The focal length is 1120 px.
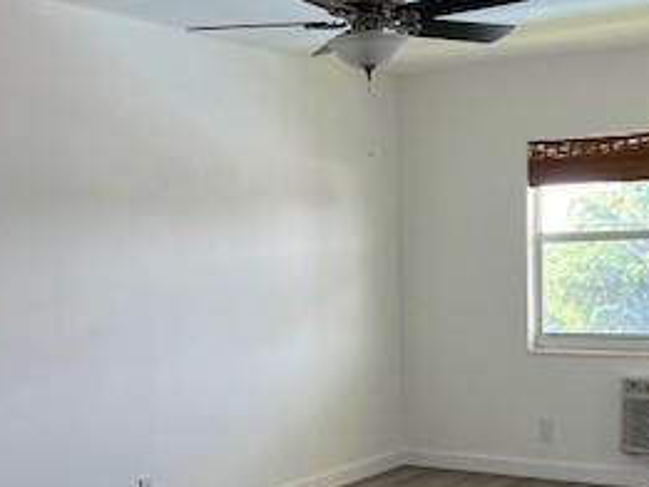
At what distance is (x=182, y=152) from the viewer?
5633 mm

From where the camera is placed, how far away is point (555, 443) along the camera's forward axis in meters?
6.75

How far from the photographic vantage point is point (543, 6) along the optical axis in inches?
211

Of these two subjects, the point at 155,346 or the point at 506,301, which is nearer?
the point at 155,346

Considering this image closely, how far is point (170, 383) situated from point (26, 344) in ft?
2.99

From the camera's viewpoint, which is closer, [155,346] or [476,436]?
[155,346]

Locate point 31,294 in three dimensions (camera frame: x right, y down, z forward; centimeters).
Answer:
(-126, 22, 481)

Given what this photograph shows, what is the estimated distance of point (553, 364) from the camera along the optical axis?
6.76 meters

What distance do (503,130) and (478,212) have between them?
1.73 feet

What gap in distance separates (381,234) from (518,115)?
1.13 m

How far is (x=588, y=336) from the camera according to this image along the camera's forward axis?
6.77m

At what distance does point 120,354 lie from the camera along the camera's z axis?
522 cm

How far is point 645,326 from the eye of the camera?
658 centimetres

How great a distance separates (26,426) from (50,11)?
180cm

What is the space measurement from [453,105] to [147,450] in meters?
3.10

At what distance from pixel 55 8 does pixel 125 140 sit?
0.67 metres

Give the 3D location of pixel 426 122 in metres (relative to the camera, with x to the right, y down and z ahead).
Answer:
(0.66, -0.77, 7.27)

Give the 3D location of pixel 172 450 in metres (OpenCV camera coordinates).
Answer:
(-0.75, 1.03, 5.46)

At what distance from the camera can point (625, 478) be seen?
21.3ft

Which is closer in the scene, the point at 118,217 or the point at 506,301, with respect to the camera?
the point at 118,217

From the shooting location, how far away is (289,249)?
6.36 meters
